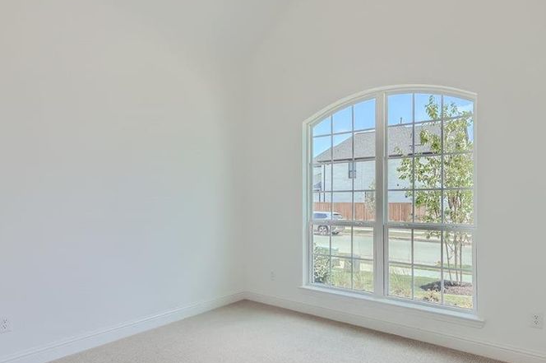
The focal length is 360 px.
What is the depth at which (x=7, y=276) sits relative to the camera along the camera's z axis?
2770mm

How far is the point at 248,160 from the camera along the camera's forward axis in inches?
178

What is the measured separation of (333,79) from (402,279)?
212 cm

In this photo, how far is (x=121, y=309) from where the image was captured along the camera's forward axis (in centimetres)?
337

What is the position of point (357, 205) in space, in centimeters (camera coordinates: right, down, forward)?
(88, 25, 369)

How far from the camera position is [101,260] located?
327 cm

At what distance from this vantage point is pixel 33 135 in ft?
9.62

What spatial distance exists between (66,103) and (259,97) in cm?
204

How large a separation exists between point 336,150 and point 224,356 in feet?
7.44

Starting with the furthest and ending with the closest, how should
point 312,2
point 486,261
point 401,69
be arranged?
point 312,2, point 401,69, point 486,261

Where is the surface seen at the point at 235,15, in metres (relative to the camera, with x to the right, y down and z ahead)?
(-0.38, -1.75, 3.98)

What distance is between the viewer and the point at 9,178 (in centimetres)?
280

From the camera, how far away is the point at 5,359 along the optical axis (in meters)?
2.70

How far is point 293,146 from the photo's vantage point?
4093 millimetres

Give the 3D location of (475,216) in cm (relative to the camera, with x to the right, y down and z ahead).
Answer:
(167, 28, 284)

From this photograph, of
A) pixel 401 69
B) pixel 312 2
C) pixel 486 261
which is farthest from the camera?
pixel 312 2

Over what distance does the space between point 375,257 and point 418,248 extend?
44cm

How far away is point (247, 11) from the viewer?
401 centimetres

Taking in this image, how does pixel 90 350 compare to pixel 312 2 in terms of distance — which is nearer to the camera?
pixel 90 350

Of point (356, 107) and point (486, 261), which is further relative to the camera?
point (356, 107)

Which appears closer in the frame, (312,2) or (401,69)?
(401,69)

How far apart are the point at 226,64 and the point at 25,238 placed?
267 centimetres

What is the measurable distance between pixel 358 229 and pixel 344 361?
1.38 m
